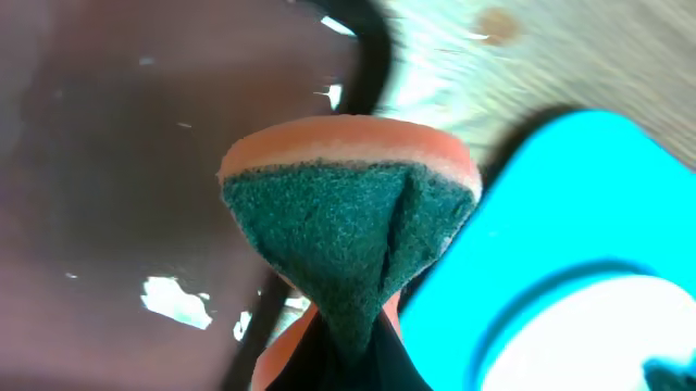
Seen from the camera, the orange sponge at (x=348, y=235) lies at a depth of 6.4 cm.
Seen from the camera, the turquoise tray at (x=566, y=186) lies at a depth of 22.0 cm.
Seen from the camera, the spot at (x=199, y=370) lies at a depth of 22.1 cm.
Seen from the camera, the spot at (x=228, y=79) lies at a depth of 16.0 cm.
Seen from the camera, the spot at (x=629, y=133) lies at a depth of 20.4 cm.
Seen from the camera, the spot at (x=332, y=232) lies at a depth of 6.4 cm.
